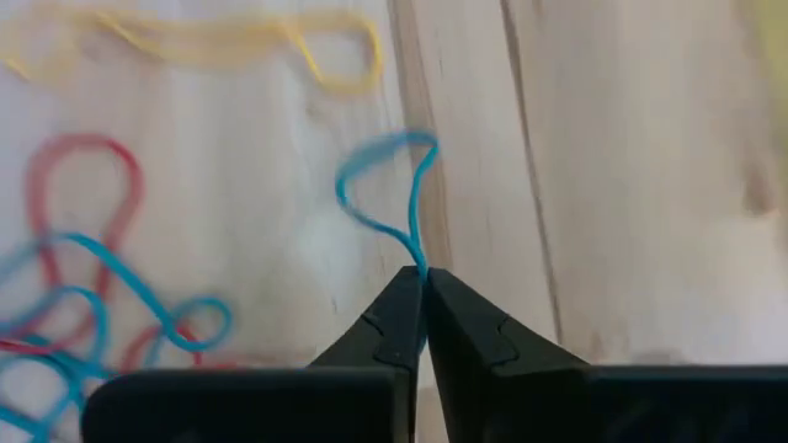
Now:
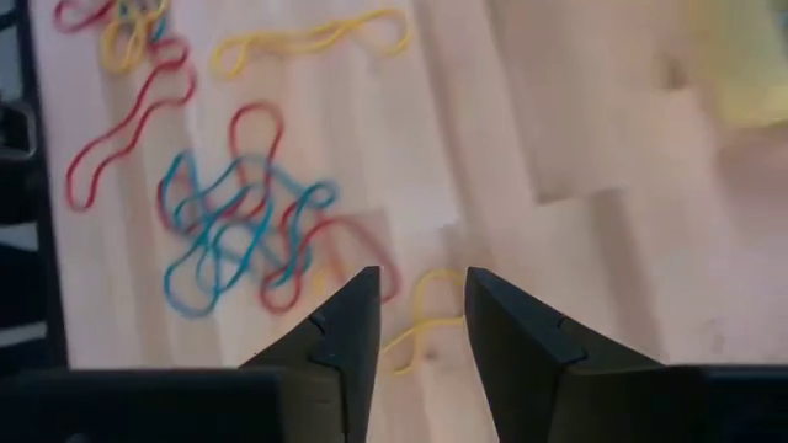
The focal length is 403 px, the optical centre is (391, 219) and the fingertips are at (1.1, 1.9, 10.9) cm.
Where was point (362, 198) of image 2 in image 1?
[280, 331]
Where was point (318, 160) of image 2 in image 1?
[202, 257]
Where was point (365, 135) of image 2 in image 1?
[289, 224]
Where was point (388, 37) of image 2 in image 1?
[347, 68]
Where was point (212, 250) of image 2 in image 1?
out of view
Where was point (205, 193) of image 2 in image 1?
out of view
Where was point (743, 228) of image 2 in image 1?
out of view
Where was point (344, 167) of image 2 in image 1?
[248, 273]
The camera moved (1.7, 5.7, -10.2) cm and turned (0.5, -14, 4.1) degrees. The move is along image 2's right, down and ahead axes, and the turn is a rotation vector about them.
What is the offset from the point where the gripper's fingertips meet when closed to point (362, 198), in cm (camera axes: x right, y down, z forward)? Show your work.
Match in image 1: (280, 331)
Lens distortion: small
Without the rotation = (280, 331) rotated by (-0.5, 14, -4.1) degrees = (389, 335)
Shift in y = 335 − 198 = 137 px
Pixels from centre = 335 − 219 = 116 px
Depth = (focal length × move down − pixels from centre × move ahead) / shift = (403 × 5.7 − 116 × (-10.2)) / 137 = (2297.1 − (-1183.2)) / 137 = 3480.3 / 137 = 25.4 cm
Right of the camera = (x − centre x) × depth / focal length = (362 − 391) × 25.4 / 403 = -1.8 cm
Down from the camera = (y − centre y) × depth / focal length = (198 − 219) × 25.4 / 403 = -1.3 cm
From the fingertips = (right, down, depth) − fingertips = (-1.8, -1.3, 25.4) − (1.1, 1.9, 10.9) = (-2.9, -3.2, 14.5) cm
If I closed now, would that point be between the fingertips? no
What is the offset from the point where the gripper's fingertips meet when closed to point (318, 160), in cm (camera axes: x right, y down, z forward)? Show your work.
Match in image 1: (202, 257)
Lens distortion: small
Without the rotation = (202, 257) rotated by (-0.5, 14, -4.1) degrees = (315, 267)
Shift in y = 267 − 160 = 107 px
Pixels from centre = 267 − 219 = 48 px
Depth = (focal length × move down − pixels from centre × move ahead) / shift = (403 × 5.7 − 48 × (-10.2)) / 107 = (2297.1 − (-489.6)) / 107 = 2786.7 / 107 = 26.0 cm
Right of the camera = (x − centre x) × depth / focal length = (318 − 391) × 26.0 / 403 = -4.7 cm
Down from the camera = (y − centre y) × depth / focal length = (160 − 219) × 26.0 / 403 = -3.8 cm
From the fingertips = (right, down, depth) − fingertips = (-4.7, -3.8, 26.0) − (1.1, 1.9, 10.9) = (-5.8, -5.7, 15.1) cm
If I closed now, would that point be between the fingertips? no
